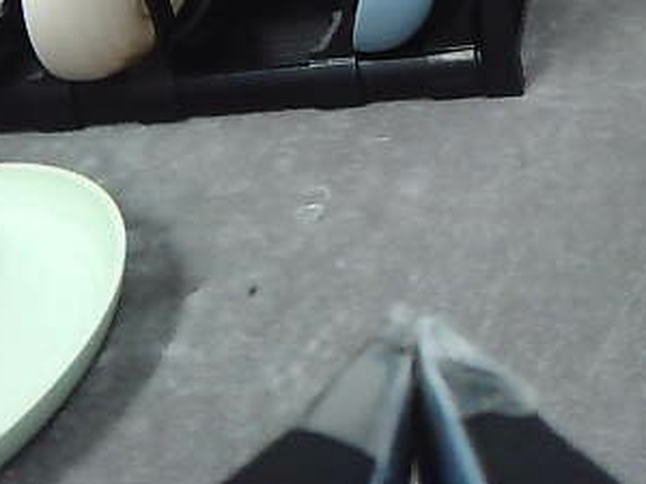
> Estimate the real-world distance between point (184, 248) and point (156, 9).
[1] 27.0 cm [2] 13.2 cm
2
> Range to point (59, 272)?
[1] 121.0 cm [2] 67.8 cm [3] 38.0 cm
3
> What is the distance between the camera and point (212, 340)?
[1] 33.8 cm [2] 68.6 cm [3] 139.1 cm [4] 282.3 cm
1
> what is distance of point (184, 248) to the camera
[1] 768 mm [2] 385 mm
2
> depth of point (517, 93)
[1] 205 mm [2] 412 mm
2
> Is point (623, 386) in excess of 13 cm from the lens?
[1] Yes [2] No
1
